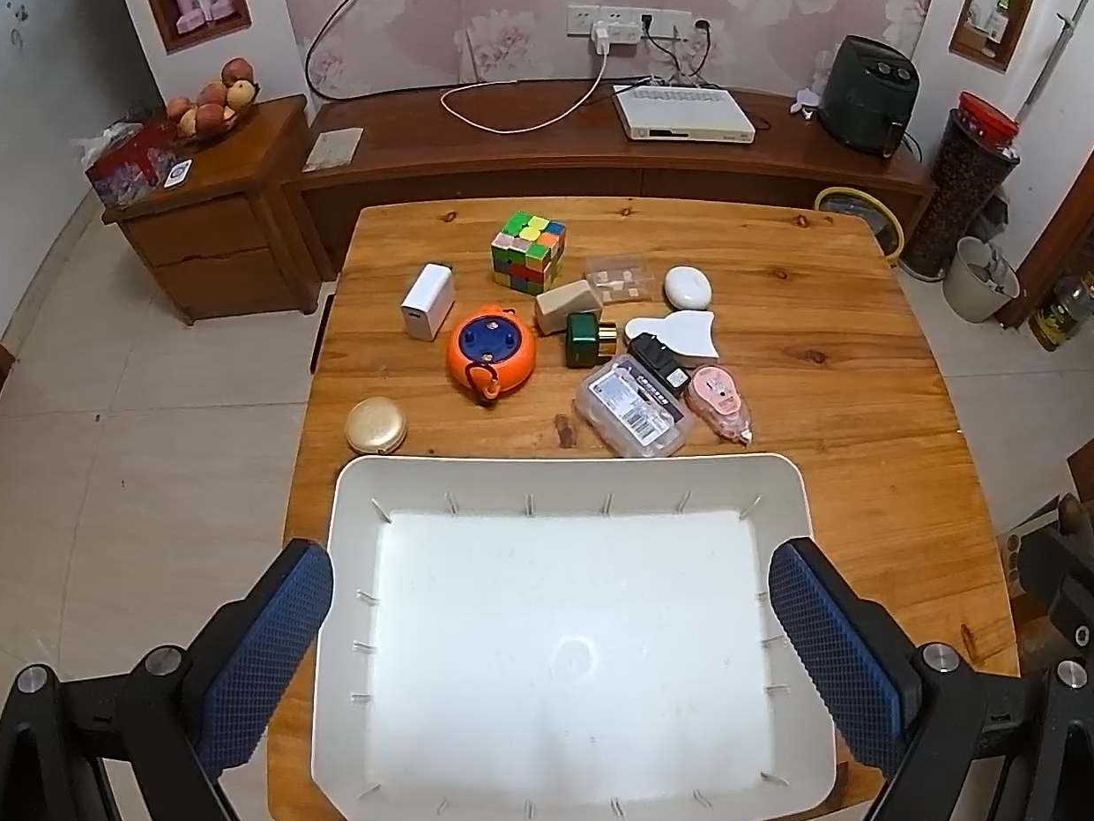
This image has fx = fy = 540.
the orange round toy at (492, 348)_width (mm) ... 81
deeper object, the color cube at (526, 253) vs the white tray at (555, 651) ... color cube
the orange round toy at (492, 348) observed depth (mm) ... 489
